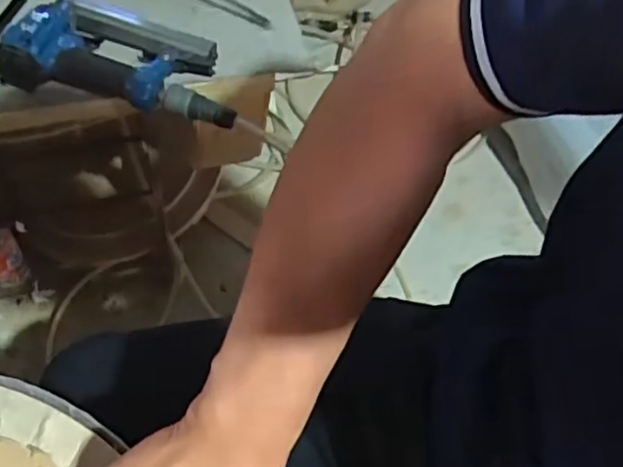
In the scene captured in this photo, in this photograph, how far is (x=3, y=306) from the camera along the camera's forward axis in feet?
3.38

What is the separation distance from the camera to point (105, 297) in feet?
3.42

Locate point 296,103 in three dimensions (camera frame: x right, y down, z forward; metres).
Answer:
(-0.044, -0.257, 1.376)

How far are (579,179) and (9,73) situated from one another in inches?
22.19

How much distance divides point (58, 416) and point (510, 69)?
35.7 centimetres

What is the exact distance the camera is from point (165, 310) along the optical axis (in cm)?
110.9

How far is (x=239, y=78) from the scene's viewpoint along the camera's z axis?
0.71 metres

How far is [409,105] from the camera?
0.34m

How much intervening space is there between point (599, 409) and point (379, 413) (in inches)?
7.01

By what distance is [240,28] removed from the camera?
759 millimetres

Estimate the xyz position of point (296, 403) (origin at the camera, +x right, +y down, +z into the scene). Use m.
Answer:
(-0.009, 0.097, 0.350)

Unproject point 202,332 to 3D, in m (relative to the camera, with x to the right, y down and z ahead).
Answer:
(-0.106, 0.096, 0.588)

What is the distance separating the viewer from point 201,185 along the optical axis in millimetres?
988

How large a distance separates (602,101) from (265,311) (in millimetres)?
180

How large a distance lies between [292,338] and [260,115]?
0.44m

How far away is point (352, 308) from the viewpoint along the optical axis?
361 mm

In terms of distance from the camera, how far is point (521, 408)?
0.37 m

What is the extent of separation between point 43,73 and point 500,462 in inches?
22.45
